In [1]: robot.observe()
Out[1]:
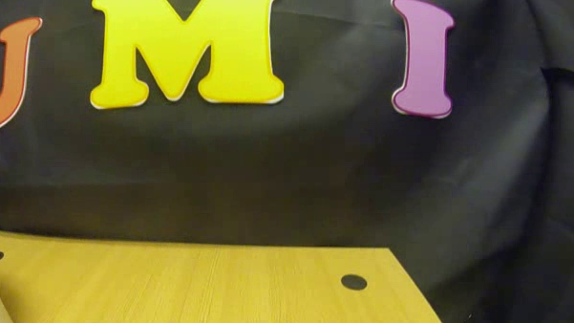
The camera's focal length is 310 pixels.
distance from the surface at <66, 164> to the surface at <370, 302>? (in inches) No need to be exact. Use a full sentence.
A string stretched from the surface at <66, 164> to the surface at <370, 302> would measure 27 in.
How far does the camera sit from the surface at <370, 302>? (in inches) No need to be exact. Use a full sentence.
The image puts the surface at <370, 302> at a depth of 19 in.
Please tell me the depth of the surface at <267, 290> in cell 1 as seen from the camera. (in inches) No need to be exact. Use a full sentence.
The depth of the surface at <267, 290> in cell 1 is 20 in.
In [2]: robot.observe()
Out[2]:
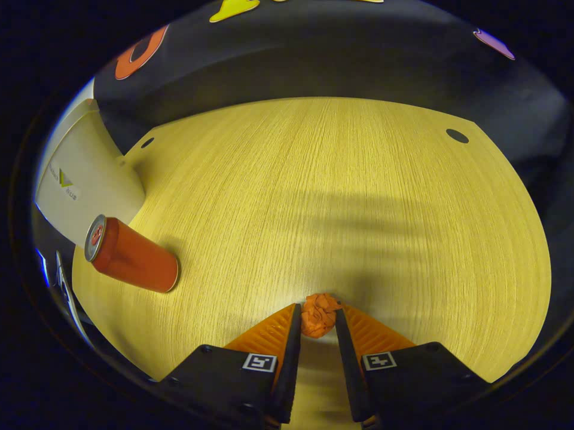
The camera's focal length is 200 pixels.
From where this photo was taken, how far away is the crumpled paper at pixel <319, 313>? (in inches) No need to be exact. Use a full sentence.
The range from the camera to the crumpled paper at pixel <319, 313> is 5 in.
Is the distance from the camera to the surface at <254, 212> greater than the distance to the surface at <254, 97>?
No
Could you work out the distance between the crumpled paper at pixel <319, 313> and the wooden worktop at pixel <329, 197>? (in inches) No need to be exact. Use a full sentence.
The direct distance between the crumpled paper at pixel <319, 313> and the wooden worktop at pixel <329, 197> works out to 6 in.
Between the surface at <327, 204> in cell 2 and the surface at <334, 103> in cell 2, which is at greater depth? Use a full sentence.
Given the surface at <327, 204> in cell 2 and the surface at <334, 103> in cell 2, the farther one from the lens is the surface at <334, 103> in cell 2.
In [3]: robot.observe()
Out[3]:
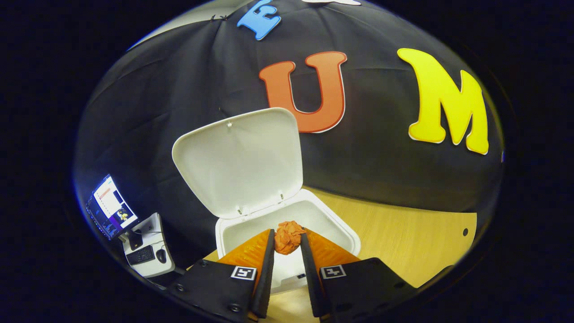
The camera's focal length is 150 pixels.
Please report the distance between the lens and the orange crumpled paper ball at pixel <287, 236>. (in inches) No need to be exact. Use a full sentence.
The distance between the lens and the orange crumpled paper ball at pixel <287, 236> is 5 in.
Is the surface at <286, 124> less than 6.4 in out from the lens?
No
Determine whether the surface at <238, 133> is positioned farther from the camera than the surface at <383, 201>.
No
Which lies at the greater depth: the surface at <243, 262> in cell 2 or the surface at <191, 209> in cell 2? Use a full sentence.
Given the surface at <243, 262> in cell 2 and the surface at <191, 209> in cell 2, the farther one from the lens is the surface at <191, 209> in cell 2.
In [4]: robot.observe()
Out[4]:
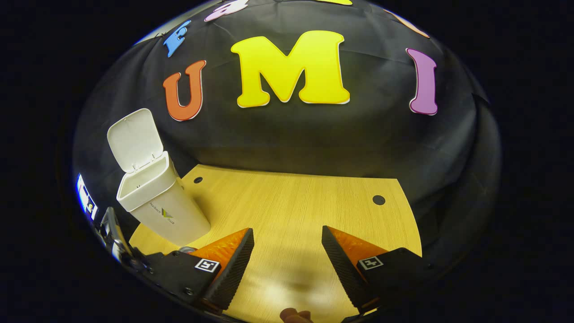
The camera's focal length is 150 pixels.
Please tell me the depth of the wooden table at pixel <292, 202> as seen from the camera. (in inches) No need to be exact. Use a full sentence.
The wooden table at pixel <292, 202> sits 20 in from the camera.
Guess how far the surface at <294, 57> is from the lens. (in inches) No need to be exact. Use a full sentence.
In camera coordinates, the surface at <294, 57> has a depth of 12 in.
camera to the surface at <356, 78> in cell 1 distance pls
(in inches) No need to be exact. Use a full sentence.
The camera is separated from the surface at <356, 78> in cell 1 by 22 in.
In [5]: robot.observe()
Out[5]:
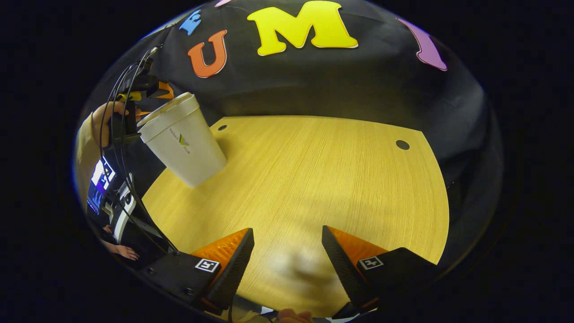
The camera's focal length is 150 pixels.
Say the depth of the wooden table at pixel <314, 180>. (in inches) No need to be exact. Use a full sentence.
Seen from the camera, the wooden table at pixel <314, 180> lies at a depth of 15 in.
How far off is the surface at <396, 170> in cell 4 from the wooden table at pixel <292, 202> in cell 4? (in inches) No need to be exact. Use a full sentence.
The straight-line distance between the wooden table at pixel <292, 202> in cell 4 and the surface at <396, 170> in cell 4 is 18 in.
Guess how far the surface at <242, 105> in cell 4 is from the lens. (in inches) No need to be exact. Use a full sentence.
In camera coordinates, the surface at <242, 105> in cell 4 has a depth of 17 in.
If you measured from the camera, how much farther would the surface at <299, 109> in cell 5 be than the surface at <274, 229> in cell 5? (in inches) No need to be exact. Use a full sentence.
Depth-wise, the surface at <299, 109> in cell 5 exceeds the surface at <274, 229> in cell 5 by 11 in.
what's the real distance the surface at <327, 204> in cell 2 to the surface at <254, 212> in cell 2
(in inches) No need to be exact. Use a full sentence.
The actual distance between the surface at <327, 204> in cell 2 and the surface at <254, 212> in cell 2 is close to 3 in.
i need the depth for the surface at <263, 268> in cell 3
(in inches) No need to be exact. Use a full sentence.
The distance between the lens and the surface at <263, 268> in cell 3 is 3 in.
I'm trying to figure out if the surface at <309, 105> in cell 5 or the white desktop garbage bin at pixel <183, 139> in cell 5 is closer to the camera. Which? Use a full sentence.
Out of the surface at <309, 105> in cell 5 and the white desktop garbage bin at pixel <183, 139> in cell 5, closest to the camera is the white desktop garbage bin at pixel <183, 139> in cell 5.
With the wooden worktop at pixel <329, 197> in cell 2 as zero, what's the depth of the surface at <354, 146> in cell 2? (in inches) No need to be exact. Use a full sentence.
The extra depth of the surface at <354, 146> in cell 2 over the wooden worktop at pixel <329, 197> in cell 2 is 2 in.
